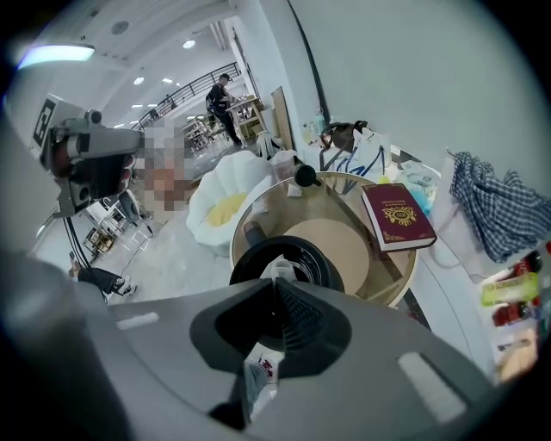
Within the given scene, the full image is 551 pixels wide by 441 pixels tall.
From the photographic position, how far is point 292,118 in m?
1.208

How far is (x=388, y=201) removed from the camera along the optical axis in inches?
11.99

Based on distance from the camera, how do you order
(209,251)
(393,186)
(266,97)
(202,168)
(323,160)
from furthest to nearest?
(202,168) → (266,97) → (209,251) → (323,160) → (393,186)

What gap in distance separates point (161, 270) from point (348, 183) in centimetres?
184.9

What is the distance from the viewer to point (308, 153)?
1183 millimetres

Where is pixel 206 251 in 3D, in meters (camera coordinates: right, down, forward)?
(-0.644, 0.324, 1.109)

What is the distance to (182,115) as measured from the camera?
13.427ft

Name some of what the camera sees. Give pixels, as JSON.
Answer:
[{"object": "tea bag", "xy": [278, 267]}, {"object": "black teapot", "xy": [329, 265]}]

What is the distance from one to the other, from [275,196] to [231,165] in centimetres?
79.4

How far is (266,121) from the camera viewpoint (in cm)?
200.2

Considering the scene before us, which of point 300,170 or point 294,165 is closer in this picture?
point 300,170

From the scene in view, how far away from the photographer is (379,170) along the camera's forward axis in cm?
49.5

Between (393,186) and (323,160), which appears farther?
(323,160)

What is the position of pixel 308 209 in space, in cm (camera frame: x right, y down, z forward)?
(15.1, -3.0, 58.2)

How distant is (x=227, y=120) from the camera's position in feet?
7.529

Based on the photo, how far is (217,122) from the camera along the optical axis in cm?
231.2

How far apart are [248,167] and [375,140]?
891 millimetres

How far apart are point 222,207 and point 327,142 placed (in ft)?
3.327
